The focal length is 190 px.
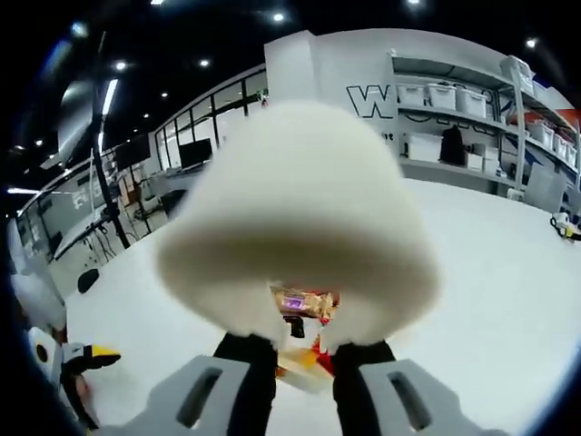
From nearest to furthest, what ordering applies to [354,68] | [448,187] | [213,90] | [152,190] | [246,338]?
[246,338], [448,187], [354,68], [213,90], [152,190]

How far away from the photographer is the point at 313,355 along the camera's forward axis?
15.7cm

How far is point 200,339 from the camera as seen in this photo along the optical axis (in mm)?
193

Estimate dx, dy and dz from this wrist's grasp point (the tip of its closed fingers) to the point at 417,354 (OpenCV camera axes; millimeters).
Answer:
(117, 85, 21)

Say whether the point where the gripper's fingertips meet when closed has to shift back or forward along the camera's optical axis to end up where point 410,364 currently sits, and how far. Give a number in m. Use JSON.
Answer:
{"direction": "back", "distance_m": 0.079}

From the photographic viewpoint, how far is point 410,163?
156.6cm

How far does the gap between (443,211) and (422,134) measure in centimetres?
160.9

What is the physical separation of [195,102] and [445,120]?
479.7 centimetres

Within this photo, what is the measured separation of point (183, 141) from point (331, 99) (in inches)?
155.38

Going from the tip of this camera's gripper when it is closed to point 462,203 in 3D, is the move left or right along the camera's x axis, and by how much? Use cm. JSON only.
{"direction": "right", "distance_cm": 54.6}

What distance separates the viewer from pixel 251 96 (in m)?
2.792

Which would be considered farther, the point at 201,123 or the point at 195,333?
the point at 201,123

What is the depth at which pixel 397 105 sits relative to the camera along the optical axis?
132.3 centimetres

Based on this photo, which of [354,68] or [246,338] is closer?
[246,338]

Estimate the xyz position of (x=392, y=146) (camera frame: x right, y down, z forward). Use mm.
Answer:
(1127, -1011, 2021)

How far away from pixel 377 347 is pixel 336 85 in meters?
2.685

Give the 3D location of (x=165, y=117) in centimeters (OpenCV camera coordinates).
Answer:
(-359.9, -293.7, 346.0)

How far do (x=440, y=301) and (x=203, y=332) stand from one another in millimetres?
329

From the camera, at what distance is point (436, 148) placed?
1467 millimetres

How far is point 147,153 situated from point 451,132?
3576mm

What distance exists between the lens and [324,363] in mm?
156

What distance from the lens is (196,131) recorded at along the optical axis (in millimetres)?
3608

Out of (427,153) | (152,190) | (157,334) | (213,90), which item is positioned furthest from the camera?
(152,190)

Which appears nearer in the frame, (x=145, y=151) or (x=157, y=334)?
(x=157, y=334)

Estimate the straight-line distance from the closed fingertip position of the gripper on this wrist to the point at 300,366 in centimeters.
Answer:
8.8

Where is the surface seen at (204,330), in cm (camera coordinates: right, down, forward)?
(-13.0, 13.7, 20.6)

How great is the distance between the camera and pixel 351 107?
2006 millimetres
